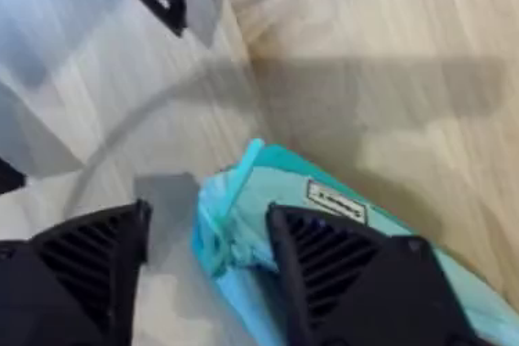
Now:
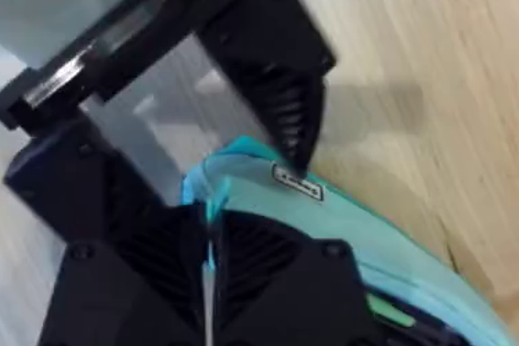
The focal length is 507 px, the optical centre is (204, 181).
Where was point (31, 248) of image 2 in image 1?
hidden
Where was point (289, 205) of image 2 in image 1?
hidden
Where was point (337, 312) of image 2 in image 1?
on the gripper
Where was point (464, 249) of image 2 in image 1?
out of view
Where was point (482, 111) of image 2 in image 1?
out of view
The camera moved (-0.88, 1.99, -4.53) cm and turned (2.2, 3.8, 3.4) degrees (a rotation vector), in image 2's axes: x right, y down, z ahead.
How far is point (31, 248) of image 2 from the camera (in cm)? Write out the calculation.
In image 1: hidden, so can't triangulate
Estimated depth ≈ 34.8 cm
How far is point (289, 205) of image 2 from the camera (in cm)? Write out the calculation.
In image 1: hidden, so can't triangulate
Estimated depth ≈ 26.0 cm
